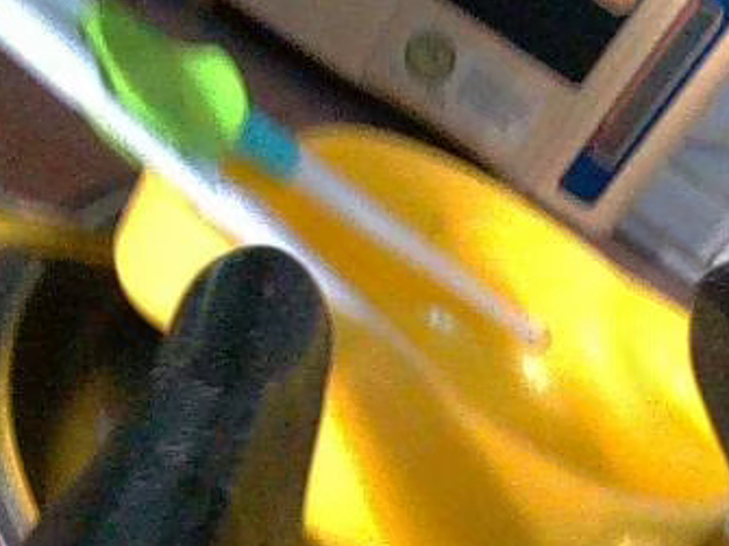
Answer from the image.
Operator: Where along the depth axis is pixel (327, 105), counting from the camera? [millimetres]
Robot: Pixel (327, 105) is at a depth of 339 mm.
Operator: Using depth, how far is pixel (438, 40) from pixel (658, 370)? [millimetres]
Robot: As the crow flies, pixel (438, 40) to pixel (658, 370) is 159 mm.
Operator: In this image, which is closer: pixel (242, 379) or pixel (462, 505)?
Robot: Of pixel (242, 379) and pixel (462, 505), the one in front from the camera's view is pixel (242, 379).
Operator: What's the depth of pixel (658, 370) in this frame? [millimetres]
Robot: The distance between the camera and pixel (658, 370) comes out to 205 mm.
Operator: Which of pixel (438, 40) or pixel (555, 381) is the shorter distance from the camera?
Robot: Of pixel (438, 40) and pixel (555, 381), the camera is closer to pixel (555, 381).
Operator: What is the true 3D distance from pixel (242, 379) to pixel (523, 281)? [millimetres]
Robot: The distance from pixel (242, 379) to pixel (523, 281) is 158 mm.
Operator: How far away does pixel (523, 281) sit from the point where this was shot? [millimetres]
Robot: In this image, the depth of pixel (523, 281) is roughly 225 mm.
